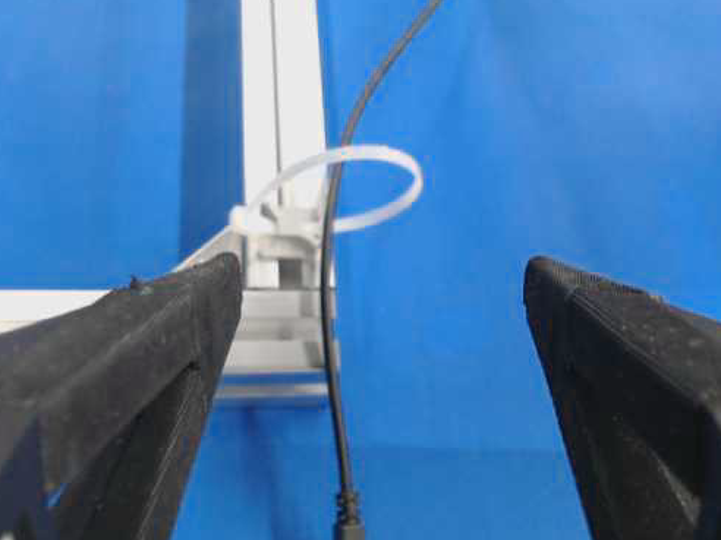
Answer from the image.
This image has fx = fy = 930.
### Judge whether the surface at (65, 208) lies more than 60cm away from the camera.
no

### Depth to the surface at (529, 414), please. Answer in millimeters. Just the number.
317

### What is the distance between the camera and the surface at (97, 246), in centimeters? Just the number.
32.5

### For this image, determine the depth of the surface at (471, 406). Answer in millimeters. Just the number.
315

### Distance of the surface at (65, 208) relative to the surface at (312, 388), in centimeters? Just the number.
11.2

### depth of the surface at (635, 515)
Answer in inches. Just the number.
4.7

